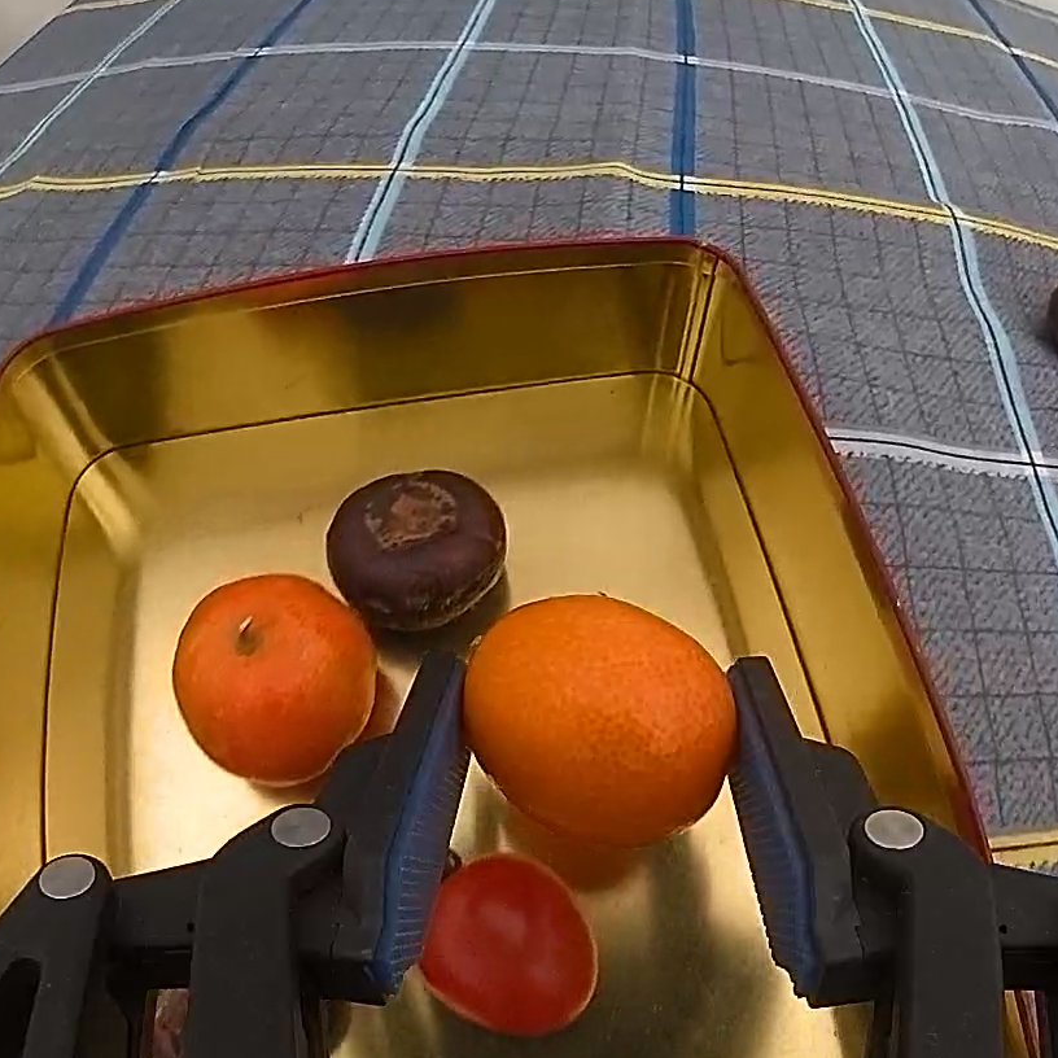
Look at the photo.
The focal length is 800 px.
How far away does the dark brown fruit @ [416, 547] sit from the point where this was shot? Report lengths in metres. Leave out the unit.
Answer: 0.157
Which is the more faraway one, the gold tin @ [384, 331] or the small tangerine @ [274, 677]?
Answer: gold tin
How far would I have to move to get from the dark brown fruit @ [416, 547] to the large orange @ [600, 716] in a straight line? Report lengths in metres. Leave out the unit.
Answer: 0.073
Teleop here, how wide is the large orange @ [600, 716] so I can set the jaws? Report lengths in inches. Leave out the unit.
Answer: 1.5
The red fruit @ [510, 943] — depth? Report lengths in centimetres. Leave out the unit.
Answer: 11.1
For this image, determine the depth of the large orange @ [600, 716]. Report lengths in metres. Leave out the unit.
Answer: 0.096
